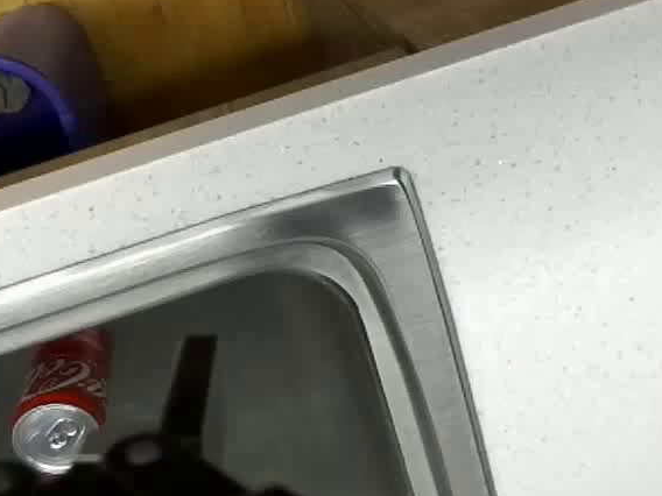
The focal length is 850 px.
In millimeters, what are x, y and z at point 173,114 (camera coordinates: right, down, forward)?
(-244, -205, 1305)

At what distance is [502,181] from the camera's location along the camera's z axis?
1.519ft

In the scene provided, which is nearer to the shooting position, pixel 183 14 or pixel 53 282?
pixel 53 282

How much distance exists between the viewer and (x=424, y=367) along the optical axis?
50.4 cm

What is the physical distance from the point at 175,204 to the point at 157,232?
18mm

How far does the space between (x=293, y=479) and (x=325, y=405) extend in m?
0.076

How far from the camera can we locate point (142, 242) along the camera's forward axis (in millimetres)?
443

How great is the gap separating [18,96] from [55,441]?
2.292 ft

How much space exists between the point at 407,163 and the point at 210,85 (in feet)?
2.935

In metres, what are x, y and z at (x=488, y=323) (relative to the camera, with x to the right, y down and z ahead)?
(0.092, 0.044, 0.502)

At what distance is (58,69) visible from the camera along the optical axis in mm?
920

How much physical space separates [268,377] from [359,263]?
0.208 metres

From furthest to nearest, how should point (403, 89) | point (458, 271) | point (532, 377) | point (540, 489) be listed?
point (540, 489) → point (532, 377) → point (458, 271) → point (403, 89)

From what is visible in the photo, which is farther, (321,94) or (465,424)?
(465,424)

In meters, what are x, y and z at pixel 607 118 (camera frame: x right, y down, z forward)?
(0.145, -0.068, 0.457)

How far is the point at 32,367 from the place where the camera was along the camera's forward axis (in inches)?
21.69

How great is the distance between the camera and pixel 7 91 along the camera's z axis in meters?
1.082

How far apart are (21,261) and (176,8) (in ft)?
2.862

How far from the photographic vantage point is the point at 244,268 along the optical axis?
0.460 meters

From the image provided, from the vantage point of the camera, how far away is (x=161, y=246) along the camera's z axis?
1.456ft

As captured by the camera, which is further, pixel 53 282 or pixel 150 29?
pixel 150 29

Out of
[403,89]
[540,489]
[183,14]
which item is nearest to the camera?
[403,89]

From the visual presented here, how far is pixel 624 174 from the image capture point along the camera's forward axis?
0.473 meters
